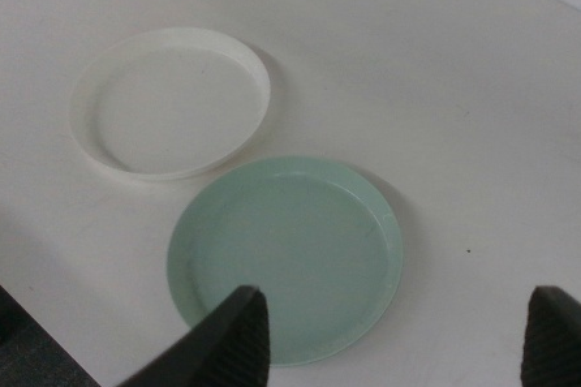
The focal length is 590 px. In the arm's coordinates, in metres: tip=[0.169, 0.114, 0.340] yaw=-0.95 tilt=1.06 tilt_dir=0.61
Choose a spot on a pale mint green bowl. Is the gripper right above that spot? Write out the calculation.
Pale mint green bowl: at (288, 228)
Spot straight below the gripper: below the image
Offset right in the image ≈ -0.070 m
Offset up in the image ≈ 0.232 m
Image right, in the arm's axes = (cos(yaw), sin(yaw)) = (cos(-0.95), sin(-0.95)) = (0.582, -0.813)
Image up, in the arm's axes = (-sin(yaw), cos(yaw)) = (0.813, 0.582)
Move = offset right * image right + offset up * image up = -0.070 * (0.582, -0.813) + 0.232 * (0.813, 0.582) = (0.148, 0.192) m
Target = tip + move = (0.169, 0.114) + (0.148, 0.192) = (0.317, 0.306) m
Distance to move = sqrt(0.148^2 + 0.192^2) = 0.242 m
Lined up (within 0.02 m)? 0.242 >= 0.02, so no
